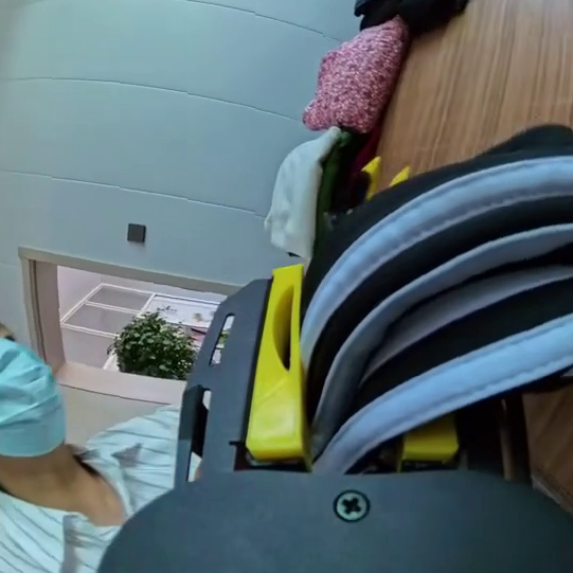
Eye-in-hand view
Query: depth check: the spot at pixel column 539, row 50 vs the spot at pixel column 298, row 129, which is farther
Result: The spot at pixel column 298, row 129.
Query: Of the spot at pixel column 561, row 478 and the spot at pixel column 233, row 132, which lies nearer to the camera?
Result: The spot at pixel column 561, row 478.
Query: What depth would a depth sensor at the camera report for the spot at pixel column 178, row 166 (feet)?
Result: Roughly 5.9 feet.
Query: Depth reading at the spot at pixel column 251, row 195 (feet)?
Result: Roughly 6.3 feet.
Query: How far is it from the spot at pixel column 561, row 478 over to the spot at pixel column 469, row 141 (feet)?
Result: Roughly 1.9 feet.
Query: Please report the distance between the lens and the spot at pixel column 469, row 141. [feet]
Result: Roughly 1.5 feet.
